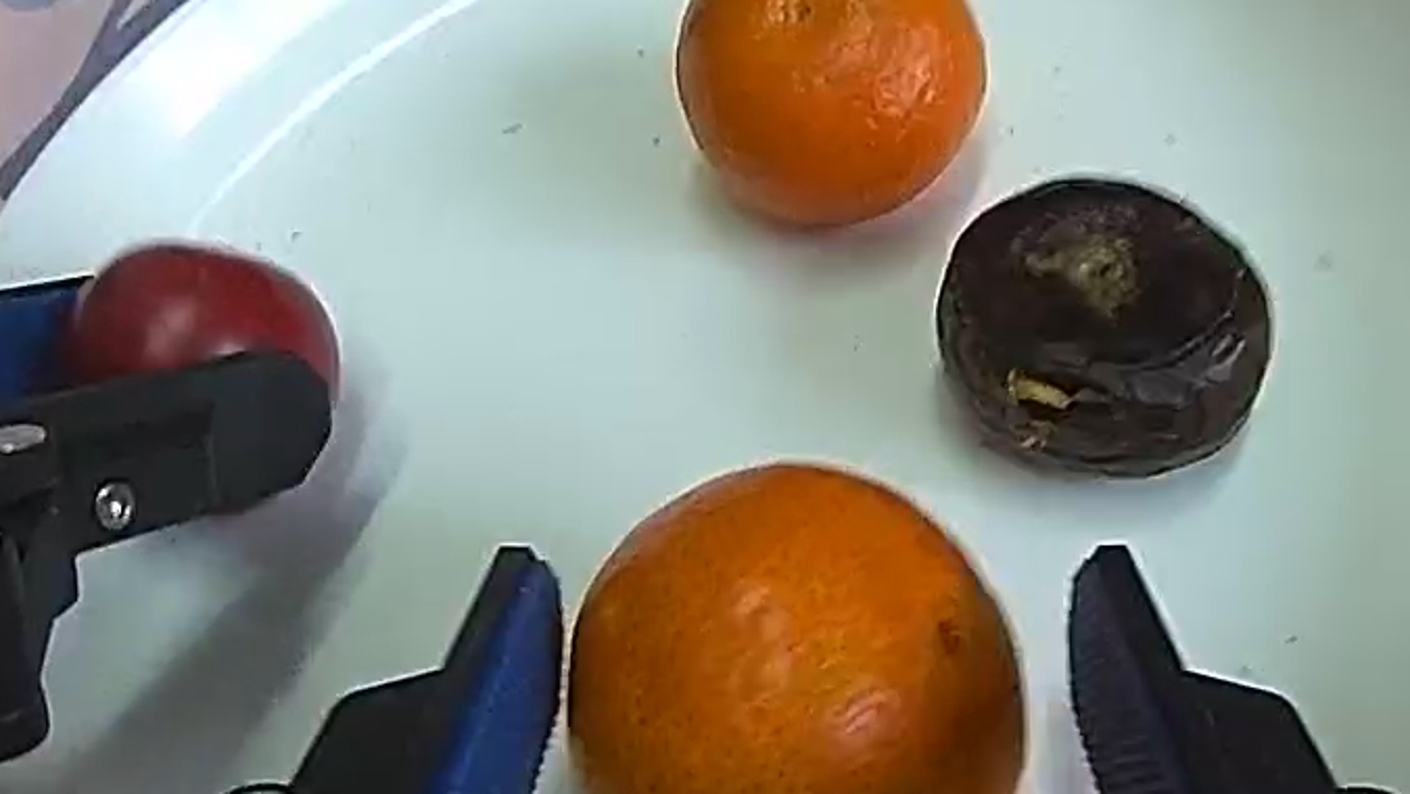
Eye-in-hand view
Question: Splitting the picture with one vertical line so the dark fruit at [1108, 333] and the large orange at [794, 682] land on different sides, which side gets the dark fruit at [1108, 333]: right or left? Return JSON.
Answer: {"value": "right"}

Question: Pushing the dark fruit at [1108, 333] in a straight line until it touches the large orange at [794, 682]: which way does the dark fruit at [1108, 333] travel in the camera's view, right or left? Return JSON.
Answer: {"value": "left"}

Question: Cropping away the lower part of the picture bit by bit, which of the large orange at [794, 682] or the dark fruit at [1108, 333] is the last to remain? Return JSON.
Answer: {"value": "the dark fruit"}

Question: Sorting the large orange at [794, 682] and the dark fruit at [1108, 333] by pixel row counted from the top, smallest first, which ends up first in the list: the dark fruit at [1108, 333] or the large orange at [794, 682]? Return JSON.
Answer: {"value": "the dark fruit"}

